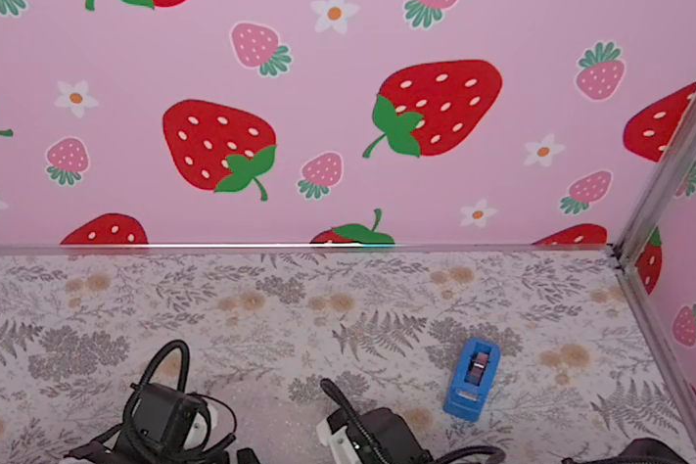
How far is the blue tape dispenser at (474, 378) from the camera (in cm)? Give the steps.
Actual size ≈ 12.8 cm
Edge pixels: (460, 418), (488, 338)
Apparent size = sqrt((488 - 460)^2 + (418 - 338)^2) = 85 px
Focal length ≈ 710 px
Distance from the camera = focal length * actual size / apparent size = 710 * 12.8 / 85 = 106.9 cm
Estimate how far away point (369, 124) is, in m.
1.092
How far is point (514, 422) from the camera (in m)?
1.028
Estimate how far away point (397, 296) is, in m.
1.182
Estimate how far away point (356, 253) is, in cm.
125.2
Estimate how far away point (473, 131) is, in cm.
110.4
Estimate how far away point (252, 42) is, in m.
0.992
